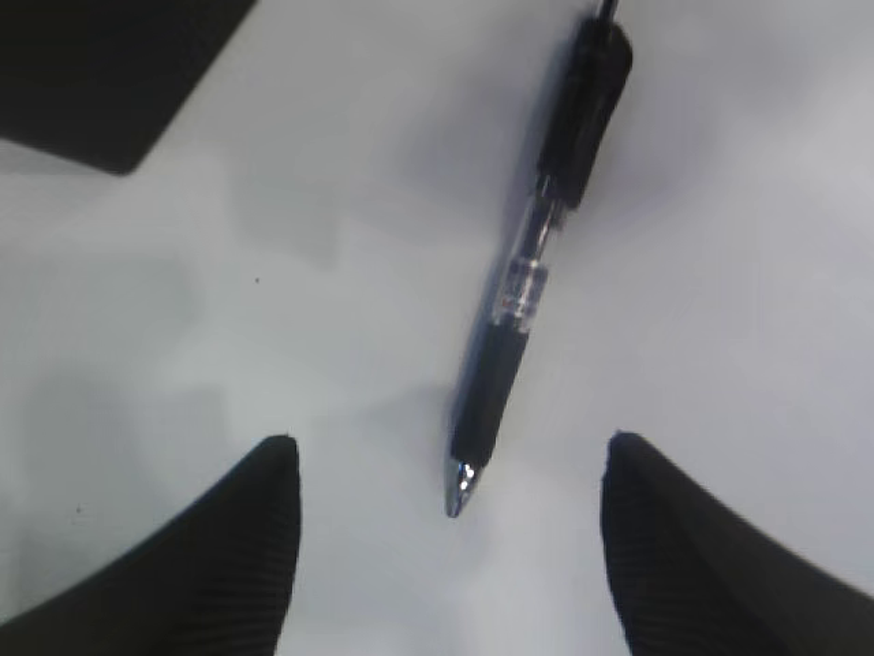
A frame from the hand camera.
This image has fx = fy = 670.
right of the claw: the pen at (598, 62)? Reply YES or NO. YES
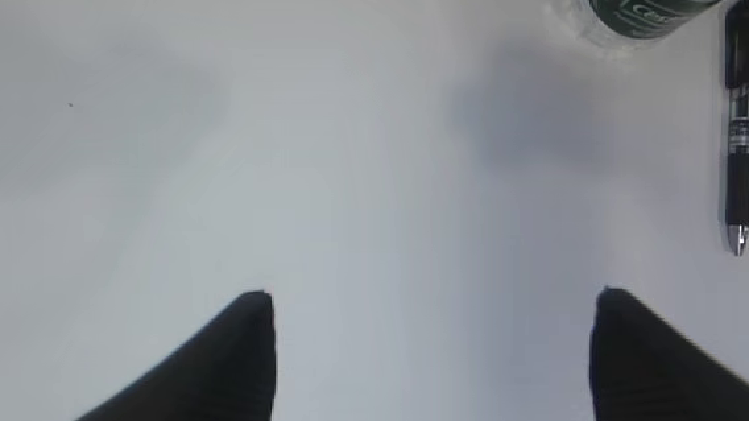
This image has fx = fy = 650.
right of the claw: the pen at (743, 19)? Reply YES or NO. YES
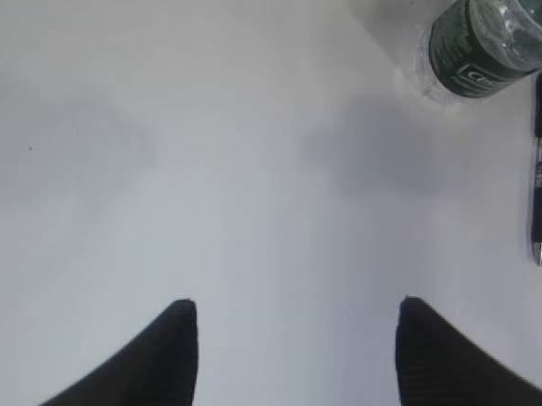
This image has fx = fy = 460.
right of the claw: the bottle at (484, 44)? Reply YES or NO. YES
